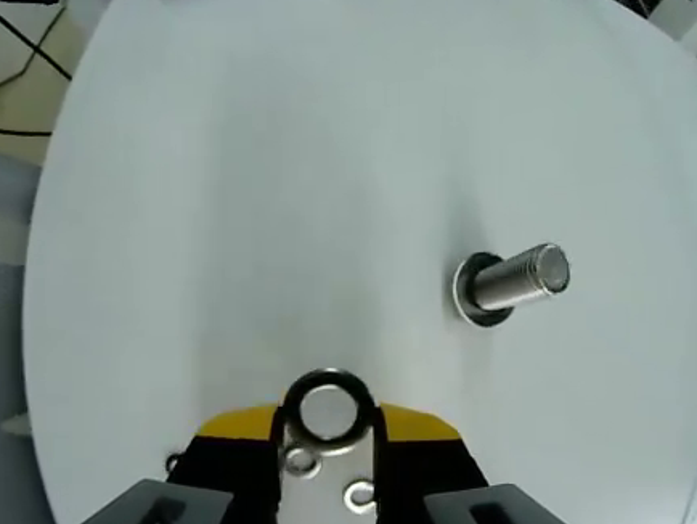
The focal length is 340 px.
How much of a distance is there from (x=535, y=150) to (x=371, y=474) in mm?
210

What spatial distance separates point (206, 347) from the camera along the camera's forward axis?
151mm

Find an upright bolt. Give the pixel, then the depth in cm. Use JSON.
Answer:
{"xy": [513, 278], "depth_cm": 11.6}

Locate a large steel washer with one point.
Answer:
(328, 409)

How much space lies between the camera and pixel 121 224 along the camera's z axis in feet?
0.523

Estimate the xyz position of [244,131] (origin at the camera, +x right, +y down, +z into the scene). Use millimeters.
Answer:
(-57, -74, 176)

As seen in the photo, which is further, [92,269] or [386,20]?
[386,20]

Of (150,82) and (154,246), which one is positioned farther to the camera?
(150,82)

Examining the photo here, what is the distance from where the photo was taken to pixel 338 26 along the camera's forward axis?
199 mm

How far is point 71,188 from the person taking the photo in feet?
0.529

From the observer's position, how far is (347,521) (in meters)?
0.137

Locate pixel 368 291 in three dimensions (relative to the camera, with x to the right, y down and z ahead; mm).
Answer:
(10, 14, 162)

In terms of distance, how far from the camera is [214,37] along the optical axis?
0.627 feet

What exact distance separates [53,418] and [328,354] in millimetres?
176

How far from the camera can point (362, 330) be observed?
0.520 feet

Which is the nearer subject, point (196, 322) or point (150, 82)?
point (196, 322)

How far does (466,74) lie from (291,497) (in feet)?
0.891

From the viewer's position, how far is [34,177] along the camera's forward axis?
163mm

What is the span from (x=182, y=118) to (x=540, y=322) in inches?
9.39
